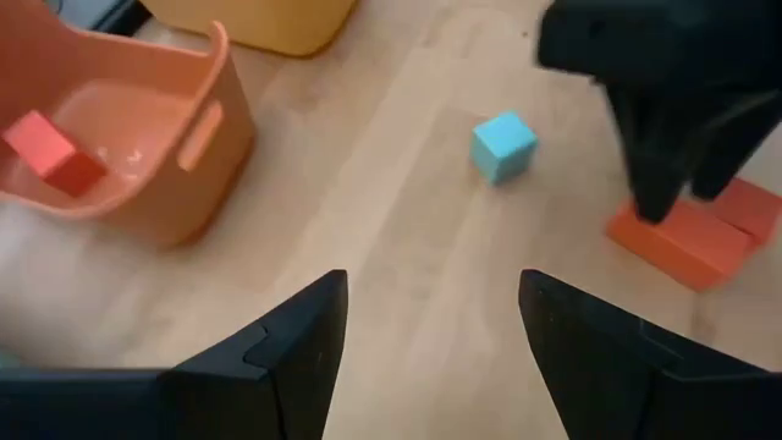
lateral/vertical alignment correction for the light-blue cube at (504, 136)
A) right: 5.8 centimetres; down: 2.2 centimetres B) right: 5.8 centimetres; up: 2.2 centimetres C) left: 5.8 centimetres; down: 2.2 centimetres D) left: 5.8 centimetres; up: 2.2 centimetres
B
how much left or right till im lined up with the orange block at (697, 248)
A) left: 15.1 centimetres B) right: 15.1 centimetres
B
How close are the fingertips to the red-orange block at (748, 207), distance-wise?
A) 10.4 centimetres B) 21.6 centimetres
B
What's the camera depth reading for the orange block at (697, 248)?
A) 20.9 centimetres B) 38.4 centimetres
A
Is the light-blue cube at (504, 136) beyond where the jaws end up after a 8.7 centimetres advance along their pointing direction?
A) Yes B) No
A
